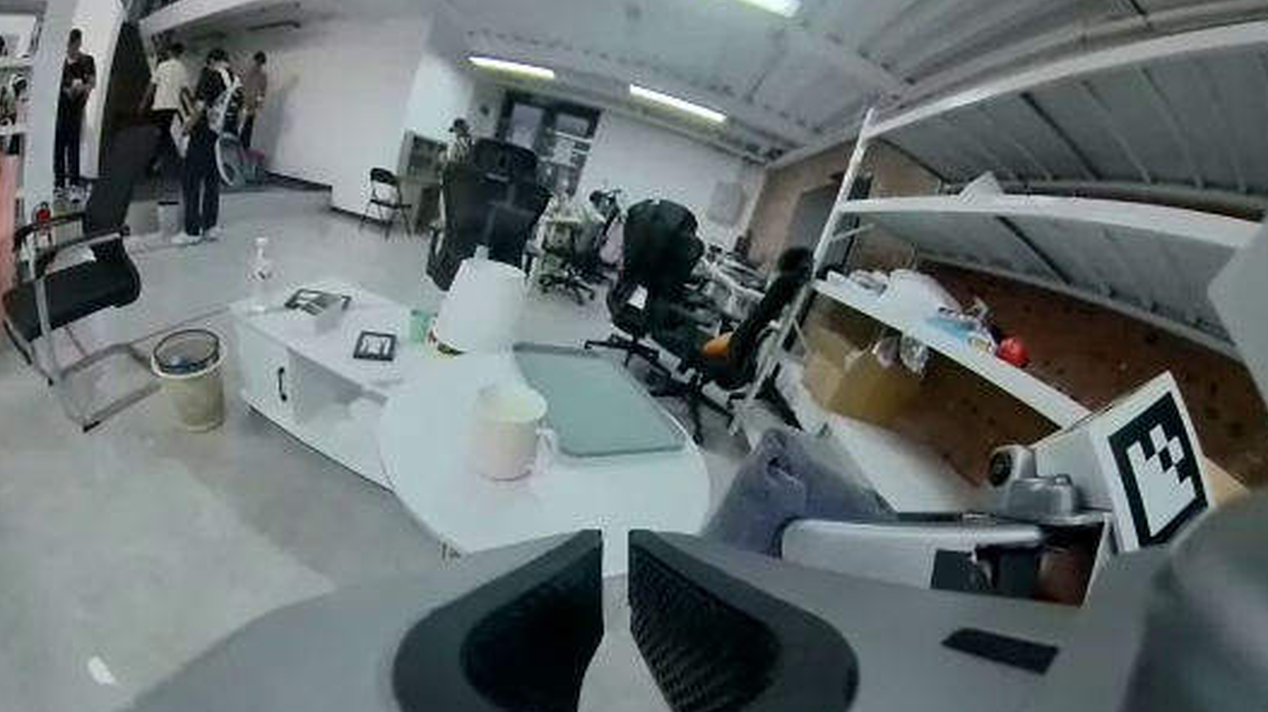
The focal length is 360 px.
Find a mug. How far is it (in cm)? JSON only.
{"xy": [511, 412], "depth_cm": 39.2}
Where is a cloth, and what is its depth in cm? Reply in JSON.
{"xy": [785, 484], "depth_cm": 14.2}
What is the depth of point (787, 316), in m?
1.836
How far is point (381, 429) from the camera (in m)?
0.408
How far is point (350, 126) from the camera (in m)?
3.279
